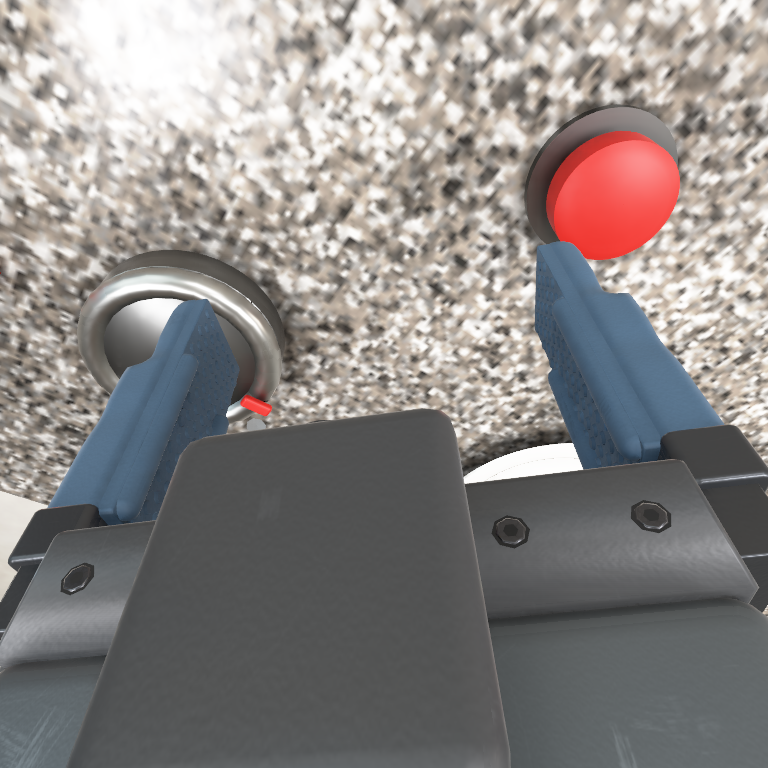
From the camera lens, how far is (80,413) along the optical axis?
0.353 m

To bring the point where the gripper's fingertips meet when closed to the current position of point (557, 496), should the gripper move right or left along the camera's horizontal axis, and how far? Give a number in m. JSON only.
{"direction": "right", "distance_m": 0.026}

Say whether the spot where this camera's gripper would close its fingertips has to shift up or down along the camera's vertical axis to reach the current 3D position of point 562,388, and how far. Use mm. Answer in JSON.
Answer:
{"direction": "down", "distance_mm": 23}

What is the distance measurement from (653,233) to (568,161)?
5.5 cm

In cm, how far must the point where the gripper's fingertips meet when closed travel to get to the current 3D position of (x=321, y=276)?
14.1

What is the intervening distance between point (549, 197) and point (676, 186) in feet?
0.179

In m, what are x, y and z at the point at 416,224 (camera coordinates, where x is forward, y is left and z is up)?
(0.270, -0.017, 0.083)

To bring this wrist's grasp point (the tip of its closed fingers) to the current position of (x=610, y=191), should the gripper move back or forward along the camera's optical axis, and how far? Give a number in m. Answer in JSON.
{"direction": "forward", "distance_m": 0.074}

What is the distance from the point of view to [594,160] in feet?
0.735

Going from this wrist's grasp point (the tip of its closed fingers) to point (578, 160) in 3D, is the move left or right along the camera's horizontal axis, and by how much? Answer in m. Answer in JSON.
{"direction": "right", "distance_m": 0.089}

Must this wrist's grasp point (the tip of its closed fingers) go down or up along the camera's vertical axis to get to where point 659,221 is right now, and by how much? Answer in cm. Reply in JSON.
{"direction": "up", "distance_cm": 5.4}

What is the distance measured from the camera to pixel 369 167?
250 millimetres

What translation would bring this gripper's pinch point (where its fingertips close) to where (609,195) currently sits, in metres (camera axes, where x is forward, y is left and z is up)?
(0.075, -0.104, 0.063)

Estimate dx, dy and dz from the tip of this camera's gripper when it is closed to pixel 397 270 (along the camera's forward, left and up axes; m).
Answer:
(0.131, -0.010, 0.041)

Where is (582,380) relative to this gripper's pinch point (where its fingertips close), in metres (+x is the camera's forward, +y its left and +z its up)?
(-0.040, -0.047, -0.021)

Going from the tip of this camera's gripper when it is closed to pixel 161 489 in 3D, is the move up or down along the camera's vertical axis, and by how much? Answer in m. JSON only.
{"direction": "down", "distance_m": 0.045}

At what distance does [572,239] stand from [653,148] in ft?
0.157

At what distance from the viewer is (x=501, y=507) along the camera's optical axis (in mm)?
71

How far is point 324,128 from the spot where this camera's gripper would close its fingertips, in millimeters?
129

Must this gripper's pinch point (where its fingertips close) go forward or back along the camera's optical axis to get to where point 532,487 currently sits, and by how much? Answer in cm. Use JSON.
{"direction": "back", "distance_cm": 8.5}
